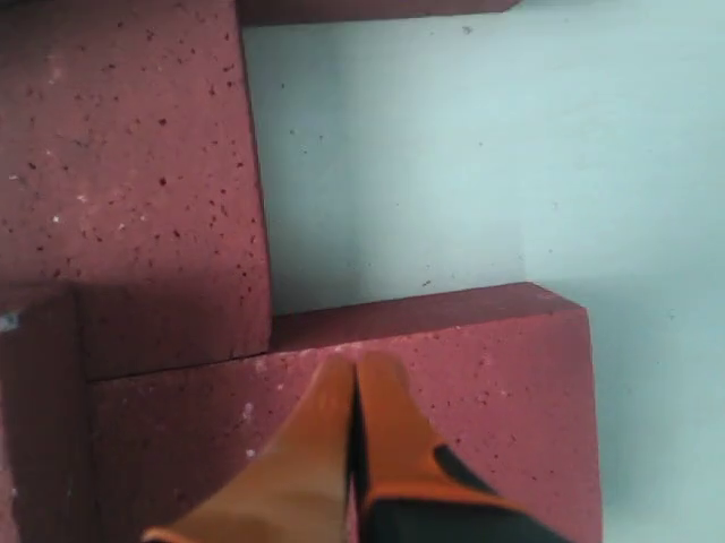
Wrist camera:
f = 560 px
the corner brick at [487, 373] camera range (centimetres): 20
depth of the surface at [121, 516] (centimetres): 19
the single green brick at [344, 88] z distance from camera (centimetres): No single green brick in this image.
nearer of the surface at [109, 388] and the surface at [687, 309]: surface at [109, 388]
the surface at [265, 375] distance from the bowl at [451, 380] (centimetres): No bowl in this image.
